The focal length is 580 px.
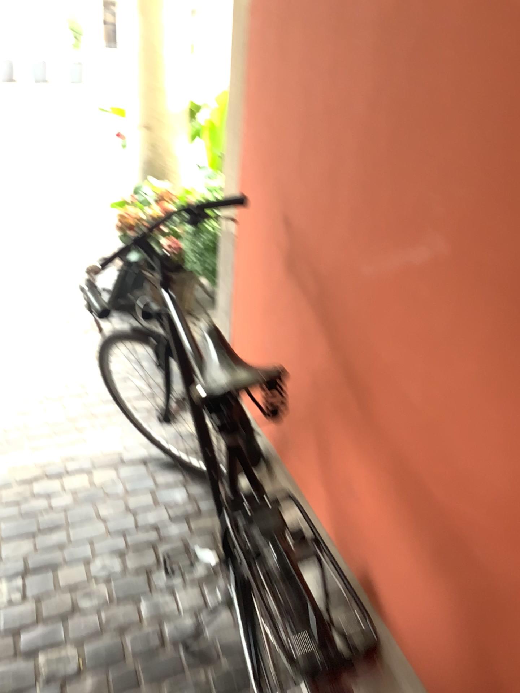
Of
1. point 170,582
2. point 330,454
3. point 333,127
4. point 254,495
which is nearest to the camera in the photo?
point 254,495

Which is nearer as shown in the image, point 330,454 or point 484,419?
point 484,419

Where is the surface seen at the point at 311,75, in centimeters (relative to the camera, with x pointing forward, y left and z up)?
(139, -13, 63)

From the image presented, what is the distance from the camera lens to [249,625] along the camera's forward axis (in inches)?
61.9

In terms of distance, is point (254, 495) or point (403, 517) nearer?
point (254, 495)

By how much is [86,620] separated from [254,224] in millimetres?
1273

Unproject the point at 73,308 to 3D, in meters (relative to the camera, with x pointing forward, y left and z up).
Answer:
(3.67, 1.18, 0.19)

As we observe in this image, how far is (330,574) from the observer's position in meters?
0.91

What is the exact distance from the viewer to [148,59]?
3.45 m

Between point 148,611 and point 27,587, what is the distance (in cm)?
39

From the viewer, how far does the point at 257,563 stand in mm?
976

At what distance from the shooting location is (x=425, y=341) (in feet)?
3.51

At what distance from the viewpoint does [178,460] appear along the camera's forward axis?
90.0 inches

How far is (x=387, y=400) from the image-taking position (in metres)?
1.22

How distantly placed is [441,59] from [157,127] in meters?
2.93

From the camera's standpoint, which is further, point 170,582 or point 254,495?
point 170,582

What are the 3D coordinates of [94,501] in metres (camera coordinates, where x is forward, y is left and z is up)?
(2.10, 0.59, -0.59)

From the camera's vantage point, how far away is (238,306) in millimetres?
2086

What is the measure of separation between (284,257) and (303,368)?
0.33 m

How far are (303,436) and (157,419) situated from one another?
3.38 feet

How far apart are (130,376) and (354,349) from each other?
1513mm

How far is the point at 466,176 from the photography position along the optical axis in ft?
3.01

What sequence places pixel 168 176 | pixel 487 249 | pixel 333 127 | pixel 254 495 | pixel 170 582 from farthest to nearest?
pixel 168 176
pixel 170 582
pixel 333 127
pixel 254 495
pixel 487 249
